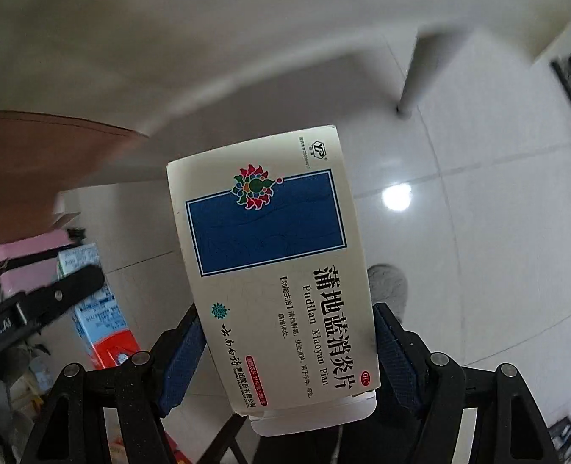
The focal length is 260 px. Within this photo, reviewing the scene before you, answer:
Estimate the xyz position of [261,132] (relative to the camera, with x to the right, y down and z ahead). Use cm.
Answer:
(-6.4, -26.4, 65.8)

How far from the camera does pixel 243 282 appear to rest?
99mm

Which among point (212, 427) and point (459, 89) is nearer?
point (459, 89)

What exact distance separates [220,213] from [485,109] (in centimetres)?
74.9

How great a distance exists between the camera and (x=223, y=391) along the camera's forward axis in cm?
81.1

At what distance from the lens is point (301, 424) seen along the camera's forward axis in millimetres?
108

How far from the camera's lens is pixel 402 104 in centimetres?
49.8

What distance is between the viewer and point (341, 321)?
10.0 centimetres

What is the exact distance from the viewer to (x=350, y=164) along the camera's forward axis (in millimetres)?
609

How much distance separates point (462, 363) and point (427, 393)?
2.603 ft

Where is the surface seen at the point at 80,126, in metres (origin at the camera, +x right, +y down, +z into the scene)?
(-0.166, -0.087, 0.151)

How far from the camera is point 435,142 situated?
0.542 metres

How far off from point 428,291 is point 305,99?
0.592 m

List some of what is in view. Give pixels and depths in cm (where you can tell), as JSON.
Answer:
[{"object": "flat cream medicine box", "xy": [270, 255], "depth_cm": 9.9}, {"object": "pink suitcase", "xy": [29, 259]}, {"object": "table leg", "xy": [414, 73], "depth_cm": 33.5}]

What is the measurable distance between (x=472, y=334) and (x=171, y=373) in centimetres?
79.8

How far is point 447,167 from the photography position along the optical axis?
0.543 m

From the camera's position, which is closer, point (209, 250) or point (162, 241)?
point (209, 250)

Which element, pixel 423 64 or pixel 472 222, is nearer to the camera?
pixel 423 64
